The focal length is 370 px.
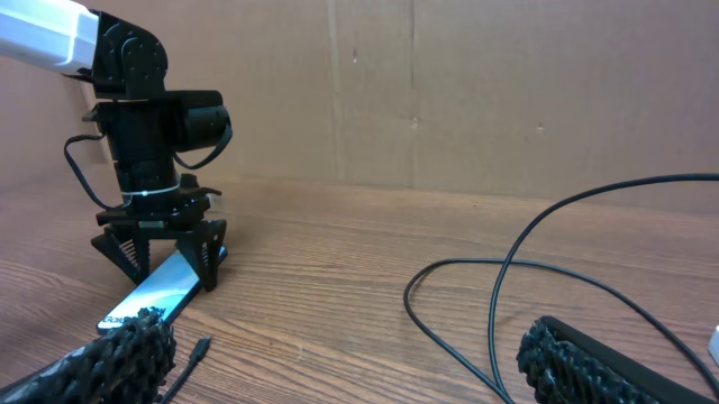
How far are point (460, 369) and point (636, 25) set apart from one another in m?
0.476

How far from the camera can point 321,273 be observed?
1.432 ft

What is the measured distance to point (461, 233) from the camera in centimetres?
49.3

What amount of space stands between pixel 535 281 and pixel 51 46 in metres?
0.498

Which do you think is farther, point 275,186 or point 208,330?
point 275,186

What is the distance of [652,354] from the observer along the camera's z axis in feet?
0.972

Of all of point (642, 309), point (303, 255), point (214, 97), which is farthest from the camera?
point (303, 255)

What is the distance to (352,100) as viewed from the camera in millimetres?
633

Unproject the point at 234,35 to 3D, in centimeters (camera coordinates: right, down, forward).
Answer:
(-22.6, -30.5, 67.2)

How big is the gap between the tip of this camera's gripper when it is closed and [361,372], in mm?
237

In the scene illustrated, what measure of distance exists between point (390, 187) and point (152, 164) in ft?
1.305

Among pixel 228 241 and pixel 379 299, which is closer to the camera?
pixel 379 299

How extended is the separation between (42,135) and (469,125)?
103.6 cm

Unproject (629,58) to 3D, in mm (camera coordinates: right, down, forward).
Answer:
(356, -184, 470)

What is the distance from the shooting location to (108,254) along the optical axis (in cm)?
40.3

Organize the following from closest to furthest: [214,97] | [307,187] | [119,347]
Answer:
[119,347] < [214,97] < [307,187]

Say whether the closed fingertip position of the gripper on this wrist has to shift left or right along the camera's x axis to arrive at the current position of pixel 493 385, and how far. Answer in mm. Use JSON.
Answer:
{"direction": "right", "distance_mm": 107}

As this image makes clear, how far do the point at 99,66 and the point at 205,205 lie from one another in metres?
0.164

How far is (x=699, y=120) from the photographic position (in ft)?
1.532

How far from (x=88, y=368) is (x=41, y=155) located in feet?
3.793

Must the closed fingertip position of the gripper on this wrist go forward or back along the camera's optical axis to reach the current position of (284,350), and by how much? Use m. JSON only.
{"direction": "forward", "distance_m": 0.237}

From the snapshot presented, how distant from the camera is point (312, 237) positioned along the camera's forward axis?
1.702 ft

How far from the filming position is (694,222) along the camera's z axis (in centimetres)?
47.4

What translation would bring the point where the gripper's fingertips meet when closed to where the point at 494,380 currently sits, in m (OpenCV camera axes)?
(0.110, 0.109, 0.192)

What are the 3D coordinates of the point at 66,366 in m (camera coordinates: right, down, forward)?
(-0.051, 0.030, 0.064)

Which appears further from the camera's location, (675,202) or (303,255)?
(675,202)

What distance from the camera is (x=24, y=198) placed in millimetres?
789
